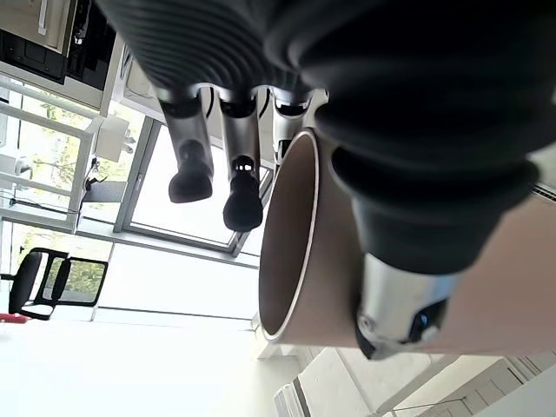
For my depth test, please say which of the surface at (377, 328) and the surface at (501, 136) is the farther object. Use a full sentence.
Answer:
Of the surface at (377, 328) and the surface at (501, 136), the one with the larger depth is the surface at (377, 328).
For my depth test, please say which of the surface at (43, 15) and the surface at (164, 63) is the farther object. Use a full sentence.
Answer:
Of the surface at (43, 15) and the surface at (164, 63), the one with the larger depth is the surface at (43, 15).
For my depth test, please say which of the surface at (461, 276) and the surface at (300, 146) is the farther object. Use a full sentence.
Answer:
Of the surface at (461, 276) and the surface at (300, 146), the one with the larger depth is the surface at (300, 146).
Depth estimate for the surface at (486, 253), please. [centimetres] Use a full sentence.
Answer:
The surface at (486, 253) sits 10 cm from the camera.
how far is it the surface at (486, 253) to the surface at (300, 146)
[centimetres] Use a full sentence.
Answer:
Between the surface at (486, 253) and the surface at (300, 146), the distance is 9 cm.
